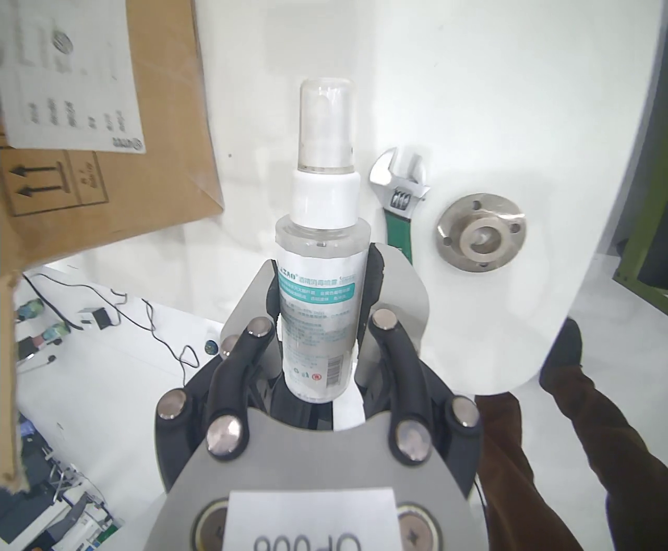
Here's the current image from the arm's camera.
The distance between the lens and the spray bottle at x=321, y=251 is 3.6 inches.
Compared with the spot at x=483, y=283, the spot at x=236, y=222 is farther from the lens by 2.4 inches.
Of the spot at x=84, y=488 and the spot at x=72, y=344, the one sitting further away is the spot at x=84, y=488.
The spot at x=534, y=384 lies at roughly 32.2 inches from the camera.
The distance of the spot at x=236, y=222 from the spray bottle at x=321, y=251 is about 7.1 inches.
The spot at x=76, y=497 is farther from the camera than the spot at x=181, y=166 by 107.7 inches.
